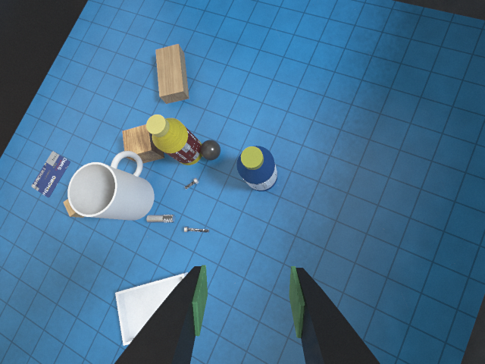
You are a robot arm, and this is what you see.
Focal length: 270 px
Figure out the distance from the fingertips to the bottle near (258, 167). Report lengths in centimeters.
Looks like 25.2 centimeters.
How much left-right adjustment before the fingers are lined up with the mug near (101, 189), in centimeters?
That's 26.5 centimeters to the left.
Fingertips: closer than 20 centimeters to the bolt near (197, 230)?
nope
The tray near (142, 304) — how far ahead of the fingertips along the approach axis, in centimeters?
26.5 centimeters more.
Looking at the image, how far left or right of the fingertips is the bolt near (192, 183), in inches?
It's 4.0 inches to the left.
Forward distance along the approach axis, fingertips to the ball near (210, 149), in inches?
14.1 inches along the approach axis.
